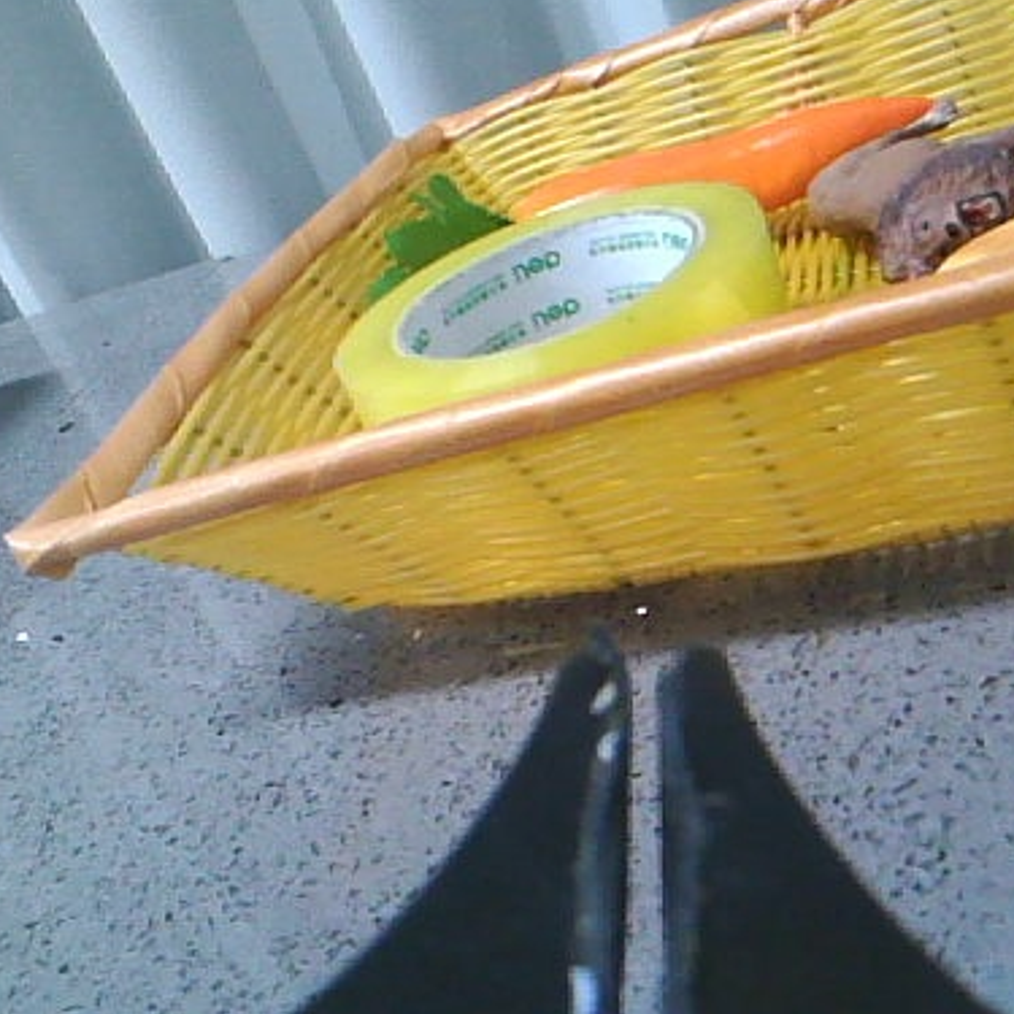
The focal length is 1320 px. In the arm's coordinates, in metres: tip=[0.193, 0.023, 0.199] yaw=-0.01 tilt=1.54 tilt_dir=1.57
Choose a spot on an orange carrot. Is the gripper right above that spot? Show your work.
Orange carrot: pixel (728, 158)
Going straight down, the gripper lands: below the image
Offset right in the image ≈ 0.025 m
Offset up in the image ≈ 0.325 m
Image right, in the arm's axes = (cos(yaw), sin(yaw)) = (cos(-0.01), sin(-0.01)) = (1.000, -0.010)
Image up, in the arm's axes = (-sin(yaw), cos(yaw)) = (0.010, 1.000)
Move = offset right · image right + offset up · image up = 0.025 · (1.000, -0.010) + 0.325 · (0.010, 1.000) = (0.028, 0.325) m
Goal = tip + move = (0.193, 0.023) + (0.028, 0.325) = (0.221, 0.348) m
Length of the move = √(0.028² + 0.325²) = 0.326 m
Lined up (within 0.02 m)? 0.326 ≥ 0.02, so no
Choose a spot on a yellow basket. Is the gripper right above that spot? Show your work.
Yellow basket: pixel (890, 415)
Going straight down, the gripper lands: below the image
Offset right in the image ≈ 0.035 m
Offset up in the image ≈ 0.113 m
Image right, in the arm's axes = (cos(yaw), sin(yaw)) = (cos(-0.01), sin(-0.01)) = (1.000, -0.010)
Image up, in the arm's axes = (-sin(yaw), cos(yaw)) = (0.010, 1.000)
Move = offset right · image right + offset up · image up = 0.035 · (1.000, -0.010) + 0.113 · (0.010, 1.000) = (0.036, 0.113) m
Goal = tip + move = (0.193, 0.023) + (0.036, 0.113) = (0.229, 0.136) m
Length of the move = √(0.036² + 0.113²) = 0.119 m
Lined up (within 0.02 m)? 0.119 ≥ 0.02, so no
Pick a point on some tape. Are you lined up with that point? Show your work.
Tape: pixel (558, 298)
Going straight down, the gripper lands: below the image
Offset right in the image ≈ -0.034 m
Offset up in the image ≈ 0.254 m
Image right, in the arm's axes = (cos(yaw), sin(yaw)) = (cos(-0.01), sin(-0.01)) = (1.000, -0.010)
Image up, in the arm's axes = (-sin(yaw), cos(yaw)) = (0.010, 1.000)
Move = offset right · image right + offset up · image up = -0.034 · (1.000, -0.010) + 0.254 · (0.010, 1.000) = (-0.031, 0.254) m
Goal = tip + move = (0.193, 0.023) + (-0.031, 0.254) = (0.162, 0.277) m
Length of the move = √((-0.031)² + 0.254²) = 0.256 m
Lined up (within 0.02 m)? 0.256 ≥ 0.02, so no
